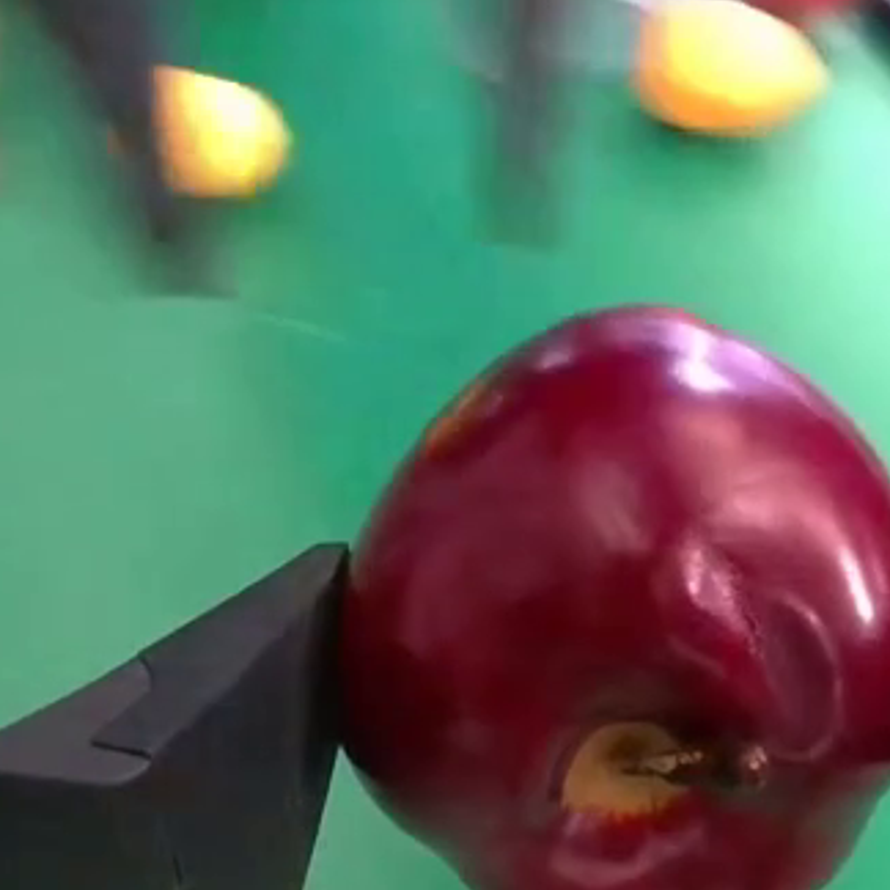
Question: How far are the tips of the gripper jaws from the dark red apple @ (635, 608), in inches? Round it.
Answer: about 1 in

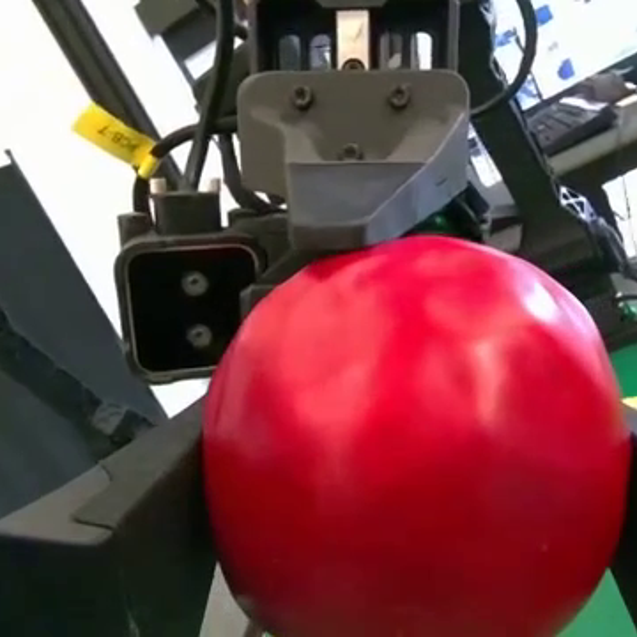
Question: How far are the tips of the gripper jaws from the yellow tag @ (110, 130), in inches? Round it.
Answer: about 8 in

